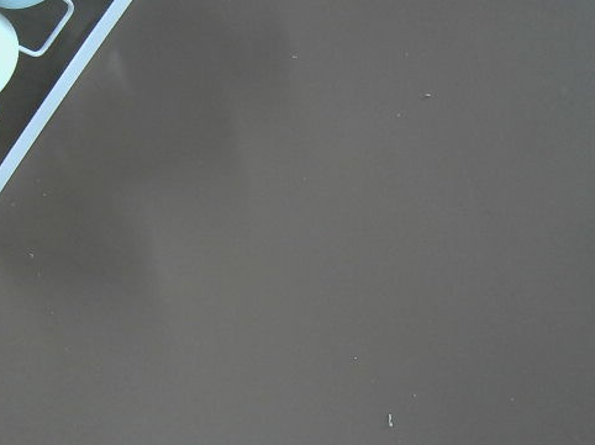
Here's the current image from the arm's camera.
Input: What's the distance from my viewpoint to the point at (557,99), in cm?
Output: 35
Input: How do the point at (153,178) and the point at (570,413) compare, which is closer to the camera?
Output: point at (570,413)
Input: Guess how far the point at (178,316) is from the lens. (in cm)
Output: 38
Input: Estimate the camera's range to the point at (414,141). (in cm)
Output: 37
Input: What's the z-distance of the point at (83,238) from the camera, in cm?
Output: 39
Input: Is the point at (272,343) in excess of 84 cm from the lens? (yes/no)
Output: no
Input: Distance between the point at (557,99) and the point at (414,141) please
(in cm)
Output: 9
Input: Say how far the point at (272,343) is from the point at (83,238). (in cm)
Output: 15
